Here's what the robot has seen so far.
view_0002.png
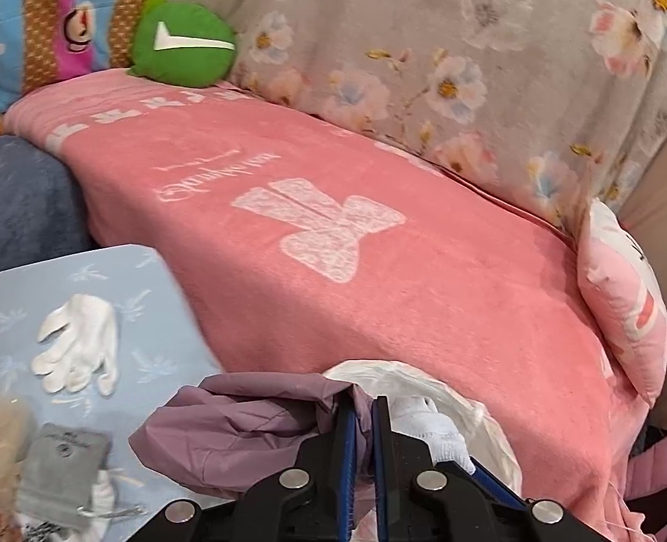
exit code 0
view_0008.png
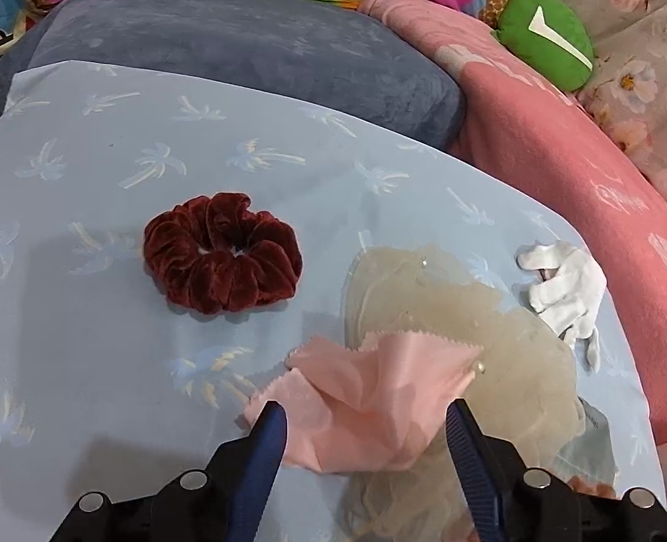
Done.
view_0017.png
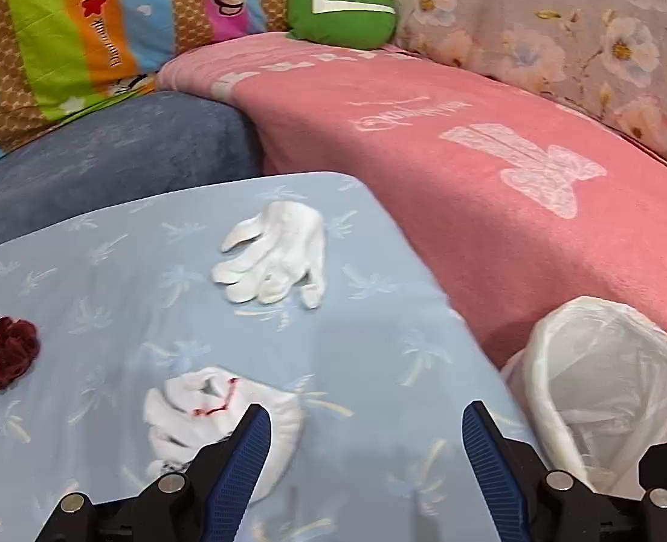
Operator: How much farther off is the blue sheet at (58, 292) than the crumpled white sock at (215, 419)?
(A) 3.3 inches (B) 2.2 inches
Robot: (A)
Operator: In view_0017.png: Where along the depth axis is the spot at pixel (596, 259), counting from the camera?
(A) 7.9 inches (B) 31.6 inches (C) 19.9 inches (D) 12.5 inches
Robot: (D)
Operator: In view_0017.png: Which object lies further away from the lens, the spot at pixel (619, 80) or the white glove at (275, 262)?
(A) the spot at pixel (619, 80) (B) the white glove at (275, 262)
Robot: (A)
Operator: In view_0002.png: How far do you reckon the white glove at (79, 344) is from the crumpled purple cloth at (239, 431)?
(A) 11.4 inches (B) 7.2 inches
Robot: (A)
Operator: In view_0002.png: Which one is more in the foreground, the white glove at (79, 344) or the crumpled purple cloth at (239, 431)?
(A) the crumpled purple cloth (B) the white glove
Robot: (A)
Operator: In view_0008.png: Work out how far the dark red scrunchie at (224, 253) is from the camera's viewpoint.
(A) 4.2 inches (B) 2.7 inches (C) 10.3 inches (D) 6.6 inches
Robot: (D)
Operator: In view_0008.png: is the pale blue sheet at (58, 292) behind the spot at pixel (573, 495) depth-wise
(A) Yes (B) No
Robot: (A)
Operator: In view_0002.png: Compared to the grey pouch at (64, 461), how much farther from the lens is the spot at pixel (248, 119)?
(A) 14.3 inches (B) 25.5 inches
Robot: (B)
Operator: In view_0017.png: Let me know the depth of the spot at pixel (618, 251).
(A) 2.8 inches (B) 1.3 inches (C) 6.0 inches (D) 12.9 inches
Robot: (D)
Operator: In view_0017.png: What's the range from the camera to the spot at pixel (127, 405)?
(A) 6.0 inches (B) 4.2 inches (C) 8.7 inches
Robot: (C)
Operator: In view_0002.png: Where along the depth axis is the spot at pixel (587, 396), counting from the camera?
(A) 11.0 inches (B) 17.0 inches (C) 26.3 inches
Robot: (B)
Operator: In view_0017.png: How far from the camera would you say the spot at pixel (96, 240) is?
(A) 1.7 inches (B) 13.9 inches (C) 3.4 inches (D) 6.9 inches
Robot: (B)
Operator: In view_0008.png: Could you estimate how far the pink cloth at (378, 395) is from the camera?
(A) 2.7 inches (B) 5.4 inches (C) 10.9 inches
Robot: (B)
